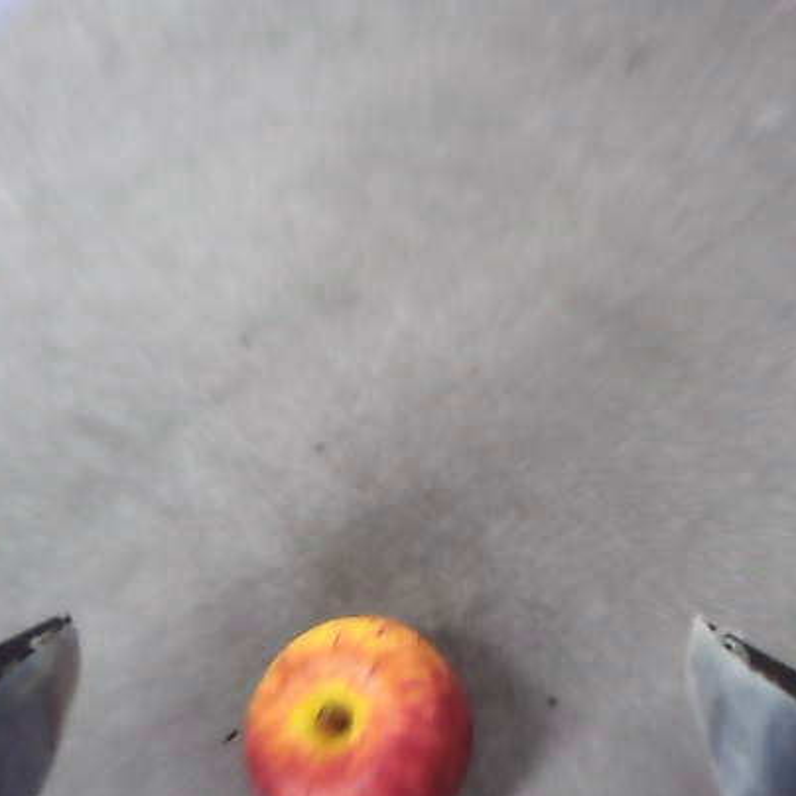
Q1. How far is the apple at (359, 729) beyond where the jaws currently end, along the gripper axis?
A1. 0.104 metres ahead.

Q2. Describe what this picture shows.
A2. A red and yellow apple sits on a plain grey surface between the two tips of a gripper.

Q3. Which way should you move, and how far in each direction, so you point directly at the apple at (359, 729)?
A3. Jog 0.013 metres to the left and 0.096 metres down.

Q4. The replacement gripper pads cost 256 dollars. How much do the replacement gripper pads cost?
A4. The replacement gripper pads cost 256 dollars.

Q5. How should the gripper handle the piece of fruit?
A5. Grip it gently to avoid bruising.

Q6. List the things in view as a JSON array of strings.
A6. ["apple", "left gripper finger", "right gripper finger", "grey surface"]

